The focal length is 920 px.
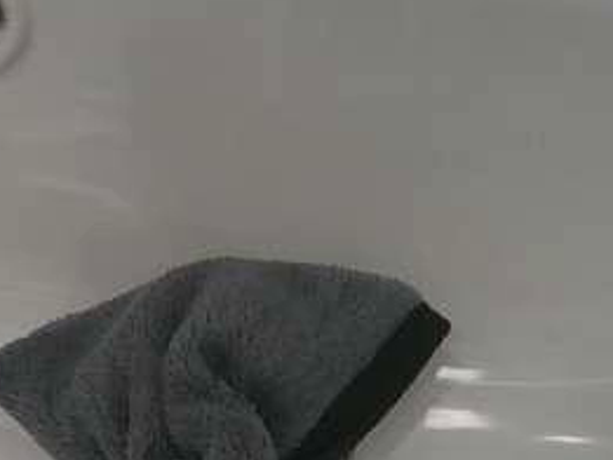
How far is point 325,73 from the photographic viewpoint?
22.7 centimetres

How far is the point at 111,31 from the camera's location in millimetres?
230

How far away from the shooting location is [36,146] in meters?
0.245

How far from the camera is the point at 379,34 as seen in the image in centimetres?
22.3

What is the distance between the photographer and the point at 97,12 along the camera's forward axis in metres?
0.229

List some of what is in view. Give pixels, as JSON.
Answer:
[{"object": "dark grey towel", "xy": [212, 376]}]

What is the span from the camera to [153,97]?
235 mm
